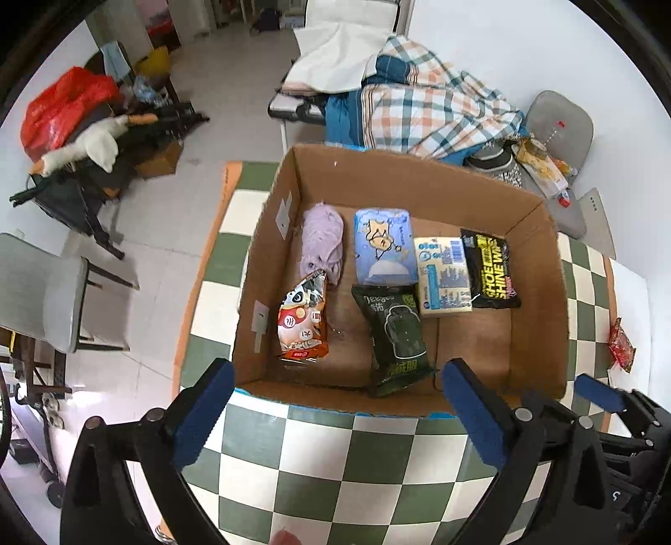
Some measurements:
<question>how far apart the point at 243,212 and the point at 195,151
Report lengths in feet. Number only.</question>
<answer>4.6</answer>
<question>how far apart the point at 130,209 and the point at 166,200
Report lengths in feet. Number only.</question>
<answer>1.0</answer>
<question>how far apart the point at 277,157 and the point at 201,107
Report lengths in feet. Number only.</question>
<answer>3.3</answer>
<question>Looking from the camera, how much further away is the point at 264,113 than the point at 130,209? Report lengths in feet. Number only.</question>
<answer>0.7</answer>
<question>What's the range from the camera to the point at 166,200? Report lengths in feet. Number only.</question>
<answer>3.9</answer>
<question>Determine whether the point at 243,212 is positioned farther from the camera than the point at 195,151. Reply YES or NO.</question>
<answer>NO.</answer>
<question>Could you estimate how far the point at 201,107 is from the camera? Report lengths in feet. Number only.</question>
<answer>4.6</answer>
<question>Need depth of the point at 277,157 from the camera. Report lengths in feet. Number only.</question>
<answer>4.1</answer>
